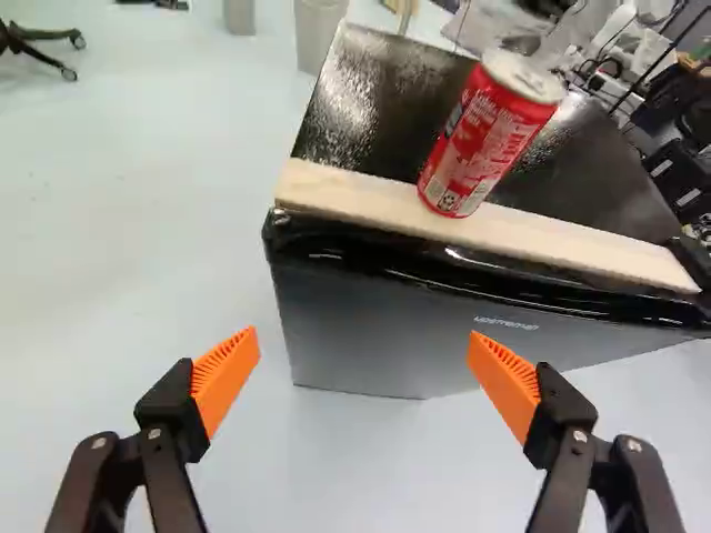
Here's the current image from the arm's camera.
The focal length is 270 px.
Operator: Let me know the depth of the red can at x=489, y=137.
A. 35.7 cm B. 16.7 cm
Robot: B
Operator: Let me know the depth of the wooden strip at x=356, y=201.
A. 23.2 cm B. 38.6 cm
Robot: A
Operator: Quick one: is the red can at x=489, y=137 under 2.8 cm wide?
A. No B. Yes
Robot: A
